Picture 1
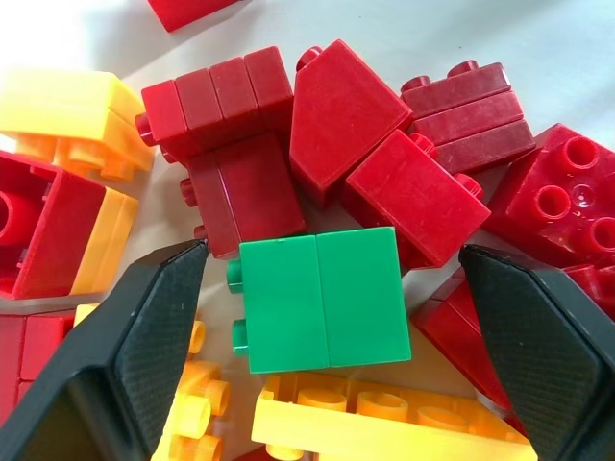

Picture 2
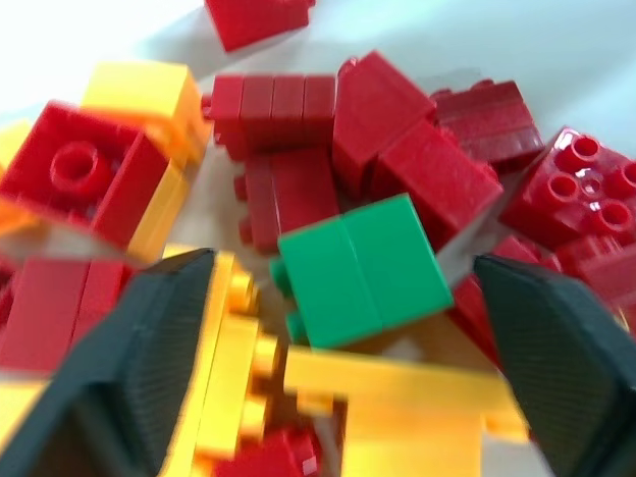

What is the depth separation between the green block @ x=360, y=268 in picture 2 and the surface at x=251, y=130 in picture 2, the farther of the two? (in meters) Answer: approximately 0.023 meters
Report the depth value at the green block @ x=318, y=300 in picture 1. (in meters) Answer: approximately 0.086 meters
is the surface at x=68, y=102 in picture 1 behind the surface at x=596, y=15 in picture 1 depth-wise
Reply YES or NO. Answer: NO
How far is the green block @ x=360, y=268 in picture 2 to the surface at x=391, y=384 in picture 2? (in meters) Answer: approximately 0.028 meters
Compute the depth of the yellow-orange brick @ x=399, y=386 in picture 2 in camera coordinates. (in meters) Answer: approximately 0.093 meters
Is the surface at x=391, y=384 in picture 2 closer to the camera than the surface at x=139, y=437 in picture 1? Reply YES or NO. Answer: NO
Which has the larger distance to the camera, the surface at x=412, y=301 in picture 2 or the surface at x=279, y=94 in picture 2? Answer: the surface at x=279, y=94 in picture 2
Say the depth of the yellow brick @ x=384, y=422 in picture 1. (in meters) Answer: approximately 0.085 meters
